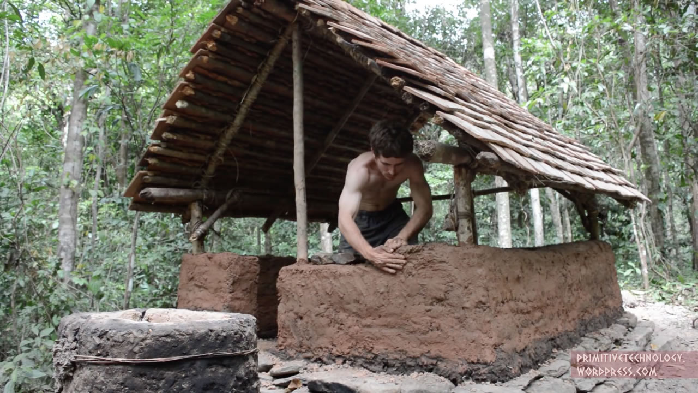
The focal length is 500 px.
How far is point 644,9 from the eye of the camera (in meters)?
8.18

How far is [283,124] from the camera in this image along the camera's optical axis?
5.35 metres

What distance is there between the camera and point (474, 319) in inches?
121

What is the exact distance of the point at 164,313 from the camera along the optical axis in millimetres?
2477

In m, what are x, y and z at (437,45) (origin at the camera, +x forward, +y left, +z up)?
(13.94, -2.47, 4.21)

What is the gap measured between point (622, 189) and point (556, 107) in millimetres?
7166

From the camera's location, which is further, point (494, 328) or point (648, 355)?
point (648, 355)

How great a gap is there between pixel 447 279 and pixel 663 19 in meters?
6.94

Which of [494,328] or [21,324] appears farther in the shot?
[21,324]

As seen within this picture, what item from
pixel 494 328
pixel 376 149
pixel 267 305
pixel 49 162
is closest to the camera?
pixel 494 328

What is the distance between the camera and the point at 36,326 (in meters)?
5.00

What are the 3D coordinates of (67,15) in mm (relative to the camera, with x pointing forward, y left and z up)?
(8305, 4663, 2999)

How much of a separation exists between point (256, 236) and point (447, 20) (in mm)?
8128

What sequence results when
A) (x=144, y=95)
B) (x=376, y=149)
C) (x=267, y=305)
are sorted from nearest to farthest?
(x=376, y=149)
(x=267, y=305)
(x=144, y=95)

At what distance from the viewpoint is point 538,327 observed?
3686 mm

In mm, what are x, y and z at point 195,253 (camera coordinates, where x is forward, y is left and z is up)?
(5191, 1592, -591)

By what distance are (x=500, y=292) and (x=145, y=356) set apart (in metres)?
2.22

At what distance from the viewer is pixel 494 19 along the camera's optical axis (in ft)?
47.0

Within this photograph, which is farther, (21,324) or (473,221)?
(21,324)

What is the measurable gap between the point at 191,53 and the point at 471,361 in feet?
11.2

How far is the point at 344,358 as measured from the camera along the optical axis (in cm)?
355

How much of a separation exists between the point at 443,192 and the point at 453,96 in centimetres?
912

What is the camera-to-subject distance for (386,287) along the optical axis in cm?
338
